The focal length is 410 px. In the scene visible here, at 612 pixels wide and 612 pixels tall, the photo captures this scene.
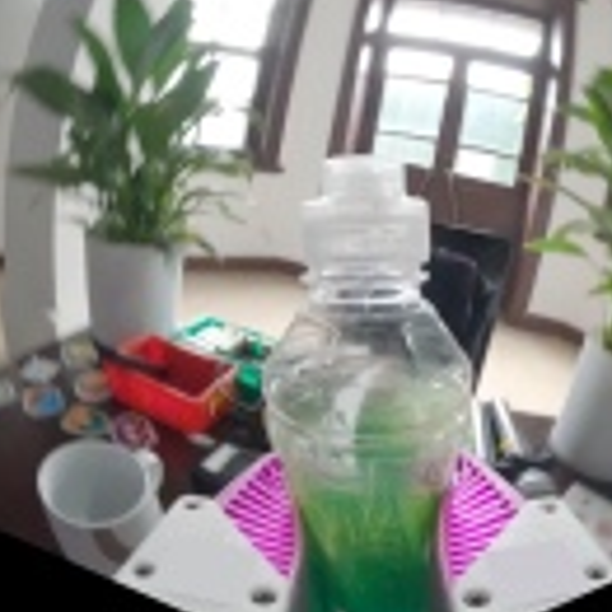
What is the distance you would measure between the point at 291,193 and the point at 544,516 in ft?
11.323

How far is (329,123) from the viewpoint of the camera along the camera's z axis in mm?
3090

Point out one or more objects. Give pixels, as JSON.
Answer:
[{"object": "bottle", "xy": [366, 413]}]

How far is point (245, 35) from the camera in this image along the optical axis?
2981 millimetres

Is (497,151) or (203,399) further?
(497,151)

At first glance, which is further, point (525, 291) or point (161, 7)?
point (525, 291)

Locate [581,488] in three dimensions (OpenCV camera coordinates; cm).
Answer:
(30.6, 22.1, 35.7)

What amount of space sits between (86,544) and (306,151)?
3.359 meters

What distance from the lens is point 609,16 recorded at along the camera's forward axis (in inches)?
74.80

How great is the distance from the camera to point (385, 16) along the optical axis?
286.4 centimetres

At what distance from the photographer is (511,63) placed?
8.609ft

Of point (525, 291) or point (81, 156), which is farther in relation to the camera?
point (525, 291)

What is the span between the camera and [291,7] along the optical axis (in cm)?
281.2

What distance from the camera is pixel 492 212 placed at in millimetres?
3097

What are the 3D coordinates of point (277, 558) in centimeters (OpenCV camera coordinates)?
(-0.8, 5.7, 8.0)

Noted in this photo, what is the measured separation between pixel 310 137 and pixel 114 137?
299.5 centimetres

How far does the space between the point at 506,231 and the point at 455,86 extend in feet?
4.338

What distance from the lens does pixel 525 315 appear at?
2997mm
